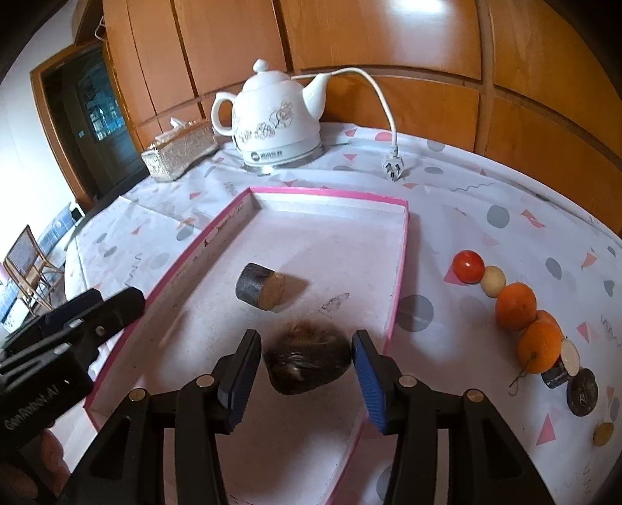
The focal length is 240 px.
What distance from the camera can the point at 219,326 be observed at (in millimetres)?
181

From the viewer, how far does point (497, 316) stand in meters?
0.145

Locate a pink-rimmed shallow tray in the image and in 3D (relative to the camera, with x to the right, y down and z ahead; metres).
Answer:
(400, 249), at (0.079, -0.018, 0.186)

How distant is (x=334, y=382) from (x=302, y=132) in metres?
0.351

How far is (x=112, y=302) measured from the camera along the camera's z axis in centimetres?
9.4

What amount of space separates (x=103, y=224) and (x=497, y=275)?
706 mm

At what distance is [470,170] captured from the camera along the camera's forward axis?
0.295m

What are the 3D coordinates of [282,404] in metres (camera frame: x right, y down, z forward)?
(-0.014, 0.084, 0.135)

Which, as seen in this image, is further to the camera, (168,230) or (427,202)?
(168,230)

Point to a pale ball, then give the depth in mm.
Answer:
(493, 280), 156 mm

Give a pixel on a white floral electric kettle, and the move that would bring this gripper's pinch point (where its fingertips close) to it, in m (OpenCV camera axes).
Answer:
[272, 124], offset (-0.051, -0.258, 0.182)

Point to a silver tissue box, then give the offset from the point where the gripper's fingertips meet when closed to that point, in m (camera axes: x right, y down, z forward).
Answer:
[179,150], offset (-0.293, -0.317, 0.318)

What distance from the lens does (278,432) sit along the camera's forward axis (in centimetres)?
12.2

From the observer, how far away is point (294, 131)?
328mm

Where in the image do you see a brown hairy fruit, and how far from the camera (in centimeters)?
[309,361], 9.6 centimeters

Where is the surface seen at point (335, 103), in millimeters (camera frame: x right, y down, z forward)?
(59, -334, 389)

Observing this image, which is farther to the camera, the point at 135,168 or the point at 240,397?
the point at 135,168

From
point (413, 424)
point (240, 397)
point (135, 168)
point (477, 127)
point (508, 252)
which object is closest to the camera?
point (413, 424)

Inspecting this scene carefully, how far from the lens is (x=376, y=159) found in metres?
0.344

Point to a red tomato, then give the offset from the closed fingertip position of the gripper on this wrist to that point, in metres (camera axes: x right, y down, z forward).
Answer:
(469, 266), offset (0.136, -0.040, 0.037)

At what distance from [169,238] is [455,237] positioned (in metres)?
0.352

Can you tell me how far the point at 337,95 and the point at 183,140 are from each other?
1.165ft

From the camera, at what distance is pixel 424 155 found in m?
0.330
